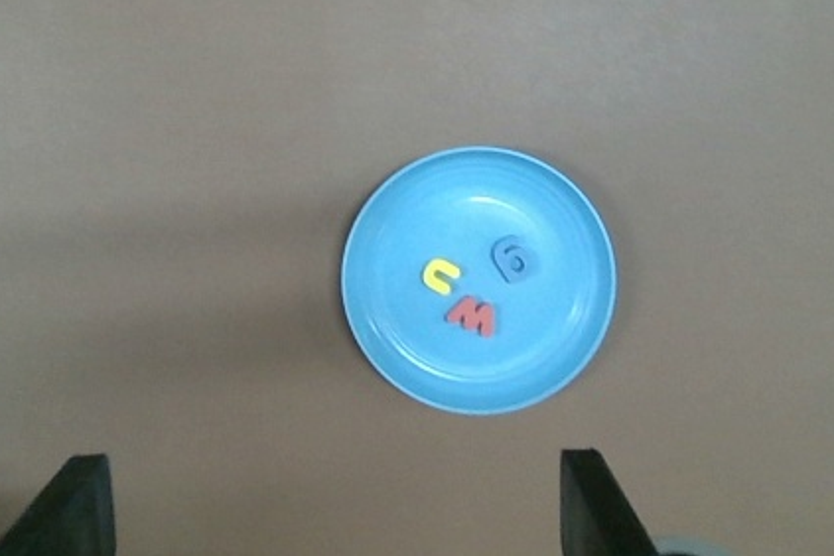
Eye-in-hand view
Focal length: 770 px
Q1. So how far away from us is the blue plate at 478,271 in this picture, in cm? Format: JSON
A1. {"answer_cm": 57}

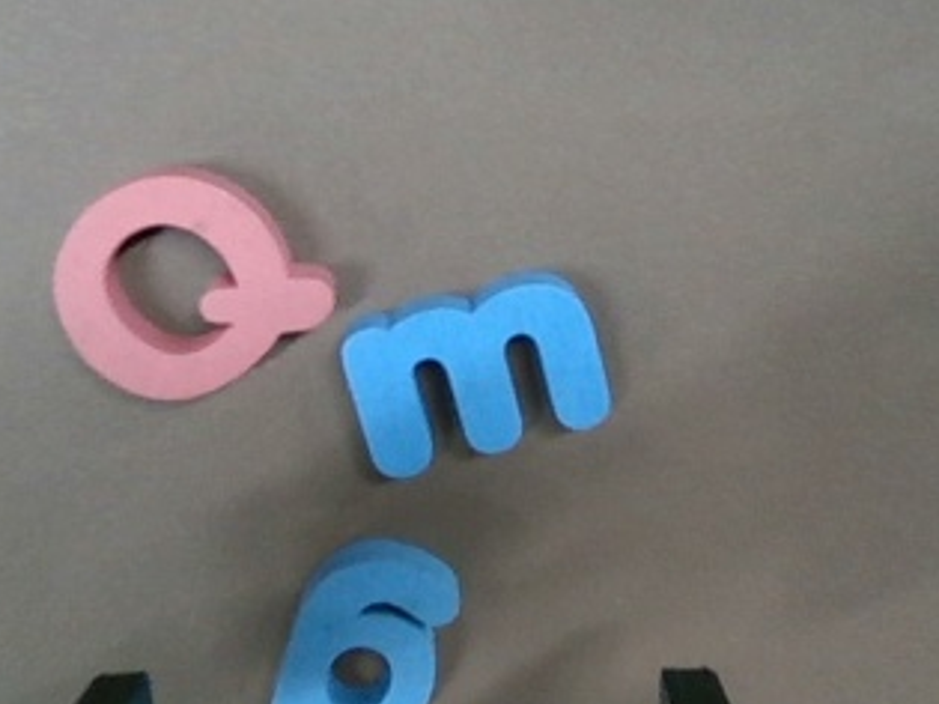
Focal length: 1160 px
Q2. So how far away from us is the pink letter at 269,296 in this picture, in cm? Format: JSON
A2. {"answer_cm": 16}

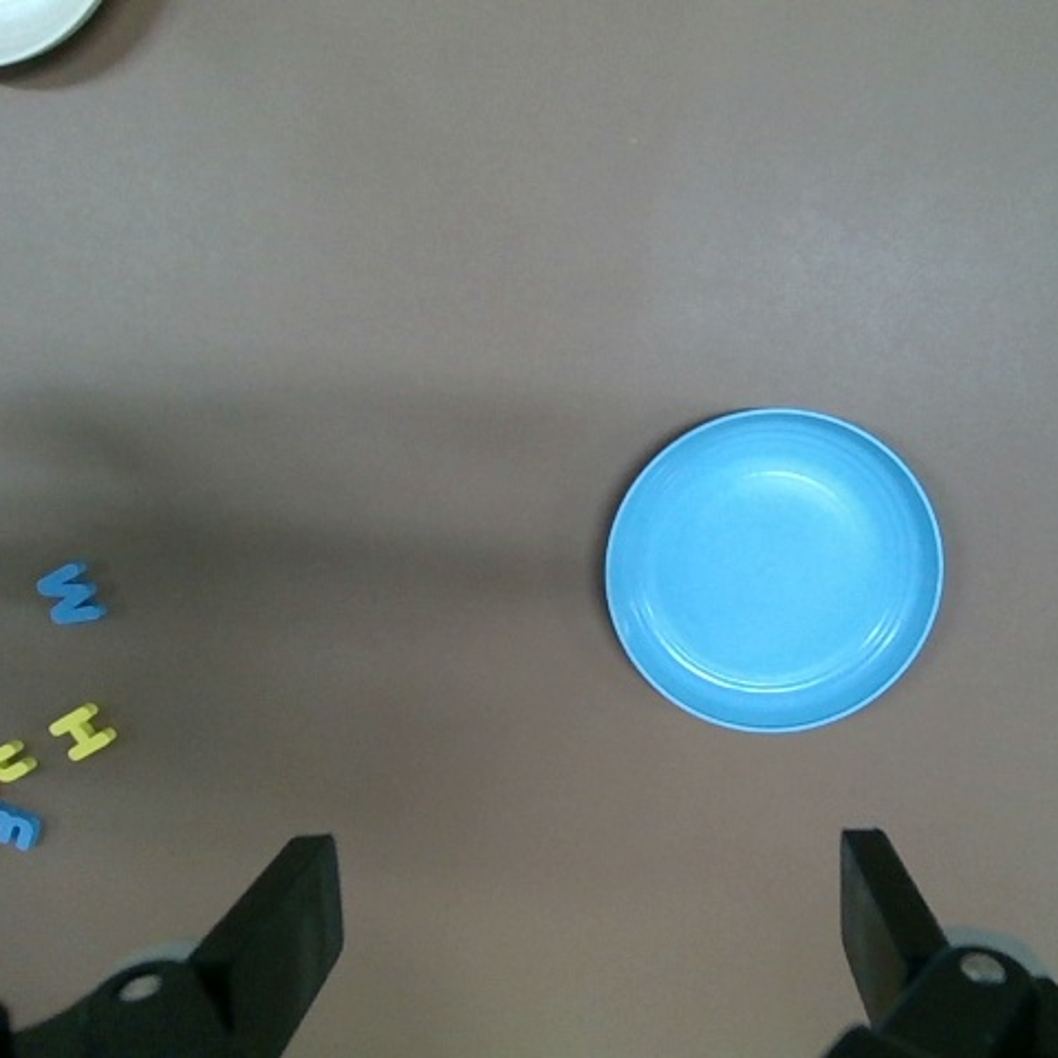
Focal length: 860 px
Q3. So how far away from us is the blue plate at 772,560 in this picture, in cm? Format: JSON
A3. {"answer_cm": 52}

